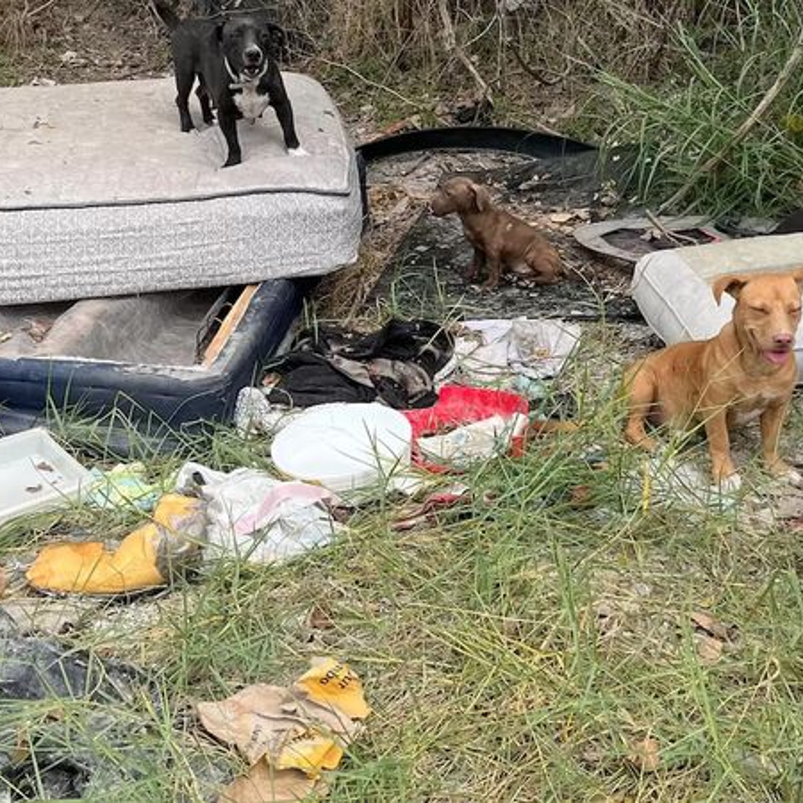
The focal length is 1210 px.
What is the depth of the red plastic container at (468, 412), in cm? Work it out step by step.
Edges: (415, 464), (519, 394)
True span: about 35.0 cm
Apparent span = sqrt((519 - 415)^2 + (464 - 394)^2) = 125 px
Distance from the camera = focal length * true span / apparent span = 1210 * 35.0 / 125 = 338.8 cm
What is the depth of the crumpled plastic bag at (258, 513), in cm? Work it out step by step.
Edges: (174, 486), (334, 503)
True span: about 38.3 cm
Apparent span = sqrt((334 - 174)^2 + (503 - 486)^2) = 161 px
Distance from the camera = focal length * true span / apparent span = 1210 * 38.3 / 161 = 287.8 cm
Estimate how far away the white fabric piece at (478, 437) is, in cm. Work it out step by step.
Edges: (418, 459), (528, 425)
True span: about 30.1 cm
Apparent span = sqrt((528 - 418)^2 + (459 - 425)^2) = 115 px
Distance from the camera = focal length * true span / apparent span = 1210 * 30.1 / 115 = 316.7 cm
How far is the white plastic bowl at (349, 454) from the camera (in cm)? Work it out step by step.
Edges: (269, 448), (411, 448)
True span: about 36.8 cm
Apparent span = 411 - 269 = 142 px
Distance from the camera = focal length * true span / apparent span = 1210 * 36.8 / 142 = 313.6 cm
